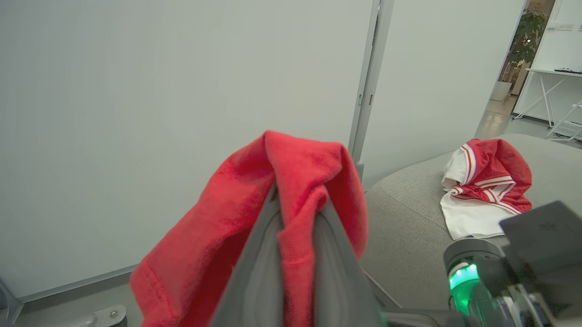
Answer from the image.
Of the two, the spot at 423,232 and the spot at 407,13, which is closest to the camera?
the spot at 423,232
Estimate the true distance between the spot at 289,91 and the spot at 444,289. Give it in mm.
538 millimeters
Estimate the camera's range to the spot at 444,289. Give it in mm.
389 millimeters
distance camera the spot at 289,91
Give it in mm.
589 millimeters
Report the depth value at the spot at 357,62. Give it in mm.
668 millimeters
Please report the distance between the lens and the spot at 465,93. Give it in mm.
1033 millimeters
From the camera, how far is the spot at 516,111? Give it in mm.
3270 millimeters
Please estimate how far the spot at 407,13 lies from the spot at 516,111. Give it in mm.
4054 millimeters
